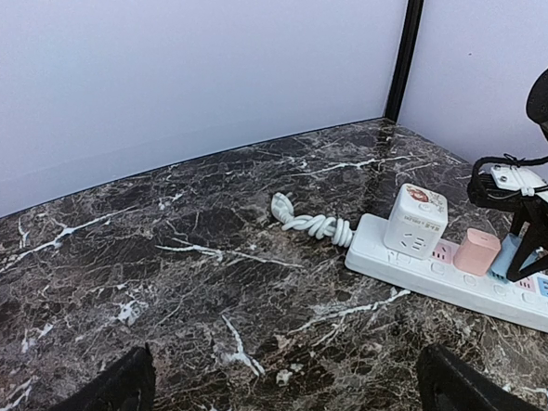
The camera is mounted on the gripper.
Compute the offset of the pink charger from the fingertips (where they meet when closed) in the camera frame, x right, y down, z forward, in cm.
(20.8, -0.1, 20.1)
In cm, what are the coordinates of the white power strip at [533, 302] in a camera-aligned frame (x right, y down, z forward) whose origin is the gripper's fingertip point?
(28.8, 6.6, 18.4)
